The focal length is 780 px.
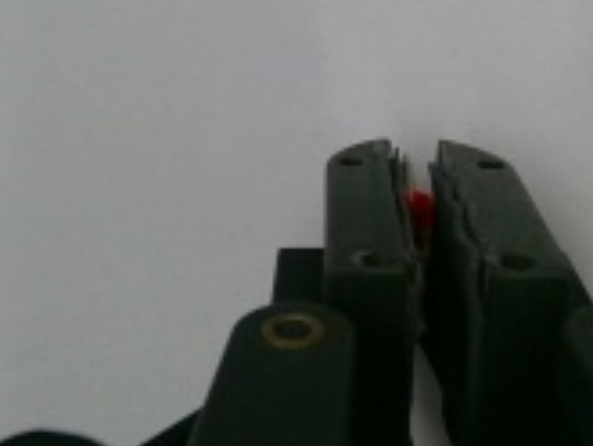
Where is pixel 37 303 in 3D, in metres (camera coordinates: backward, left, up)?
(-0.124, 0.040, -0.012)

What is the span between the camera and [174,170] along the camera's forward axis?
124 millimetres

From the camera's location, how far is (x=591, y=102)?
11.3 centimetres

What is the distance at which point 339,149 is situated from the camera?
11.9cm

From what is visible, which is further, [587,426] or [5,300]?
[5,300]

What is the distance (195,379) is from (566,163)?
0.204 ft

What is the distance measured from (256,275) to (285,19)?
4.2 centimetres

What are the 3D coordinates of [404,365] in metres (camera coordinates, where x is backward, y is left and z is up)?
(-0.077, -0.011, -0.014)

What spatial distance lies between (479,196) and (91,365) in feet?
0.217

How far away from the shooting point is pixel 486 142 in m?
0.115

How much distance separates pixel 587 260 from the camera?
0.356 feet

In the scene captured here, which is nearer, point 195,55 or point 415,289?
point 415,289

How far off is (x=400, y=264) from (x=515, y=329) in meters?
0.012

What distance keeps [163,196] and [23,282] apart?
2.6 cm

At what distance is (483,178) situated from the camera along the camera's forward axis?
88 mm

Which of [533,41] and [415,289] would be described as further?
[533,41]

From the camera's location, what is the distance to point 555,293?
72mm

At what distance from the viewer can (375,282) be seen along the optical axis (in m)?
0.075

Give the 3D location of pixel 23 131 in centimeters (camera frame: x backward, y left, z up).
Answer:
(-13.1, 4.5, 1.5)

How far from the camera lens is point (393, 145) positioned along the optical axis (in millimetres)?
116
